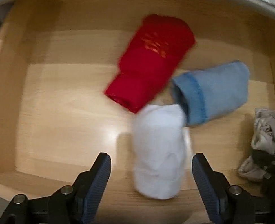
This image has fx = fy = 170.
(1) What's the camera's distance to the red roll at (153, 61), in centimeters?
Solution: 17.2
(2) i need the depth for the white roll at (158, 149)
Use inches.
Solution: 5.9
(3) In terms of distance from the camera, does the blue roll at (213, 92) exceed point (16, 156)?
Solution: Nope.
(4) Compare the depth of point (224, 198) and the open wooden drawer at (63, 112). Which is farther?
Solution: open wooden drawer at (63, 112)
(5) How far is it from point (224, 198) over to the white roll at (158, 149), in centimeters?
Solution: 8.6
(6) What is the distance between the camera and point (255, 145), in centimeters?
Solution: 15.7
